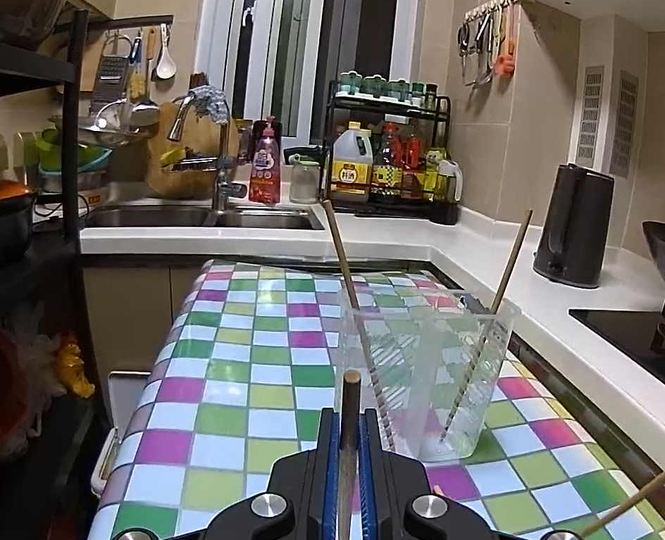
The camera sees point (251,29) at a depth of 140 centimeters.
The camera sees point (128,447) at a depth of 35 centimeters.
The camera sees point (96,92) at a depth of 124 centimeters.
The camera sees point (213,453) at a depth of 36 centimeters.
